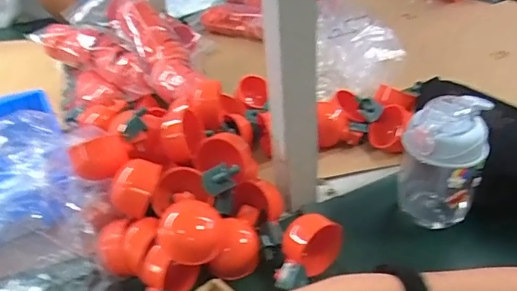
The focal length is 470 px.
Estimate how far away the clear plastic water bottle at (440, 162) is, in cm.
54.2
